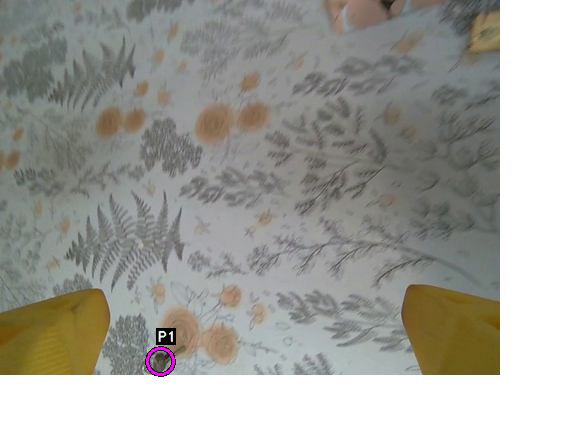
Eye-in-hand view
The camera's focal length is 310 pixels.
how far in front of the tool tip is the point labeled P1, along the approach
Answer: Looks like 10.5 cm.
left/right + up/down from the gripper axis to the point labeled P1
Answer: Shift 8.0 cm to the left and 17.7 cm down.
